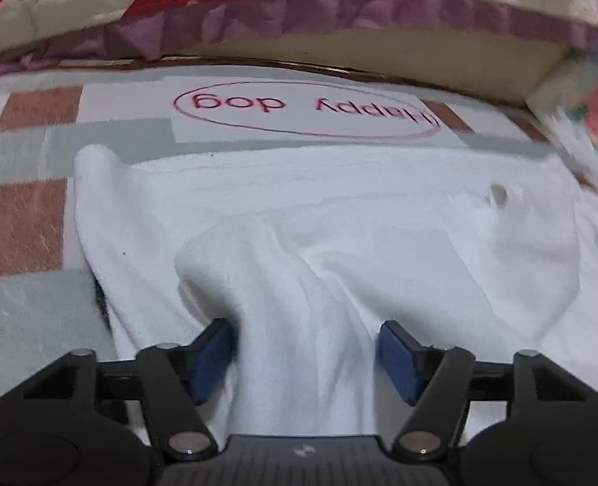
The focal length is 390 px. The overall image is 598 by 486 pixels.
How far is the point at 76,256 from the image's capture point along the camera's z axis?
174 mm

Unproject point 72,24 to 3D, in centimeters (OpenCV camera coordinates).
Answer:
(-21.3, -20.3, 28.4)

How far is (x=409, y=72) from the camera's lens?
45.6 centimetres

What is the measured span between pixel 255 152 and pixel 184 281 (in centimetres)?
12.6

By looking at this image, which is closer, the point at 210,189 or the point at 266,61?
the point at 210,189

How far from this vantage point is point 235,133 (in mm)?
283

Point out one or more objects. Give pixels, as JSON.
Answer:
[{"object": "white garment", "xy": [350, 206]}]

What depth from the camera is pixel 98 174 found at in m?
0.181

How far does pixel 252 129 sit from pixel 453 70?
0.334 m

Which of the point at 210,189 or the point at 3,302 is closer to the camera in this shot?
the point at 3,302

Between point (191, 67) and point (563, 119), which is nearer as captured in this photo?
point (191, 67)

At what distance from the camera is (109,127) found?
9.97 inches

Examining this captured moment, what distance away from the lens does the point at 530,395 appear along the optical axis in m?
0.071

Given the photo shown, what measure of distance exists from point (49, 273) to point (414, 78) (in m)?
0.464

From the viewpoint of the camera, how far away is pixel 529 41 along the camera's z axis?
17.90 inches

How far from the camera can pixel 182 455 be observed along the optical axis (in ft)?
0.194

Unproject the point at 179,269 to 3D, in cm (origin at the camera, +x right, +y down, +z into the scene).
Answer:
(-4.8, 1.1, 15.5)
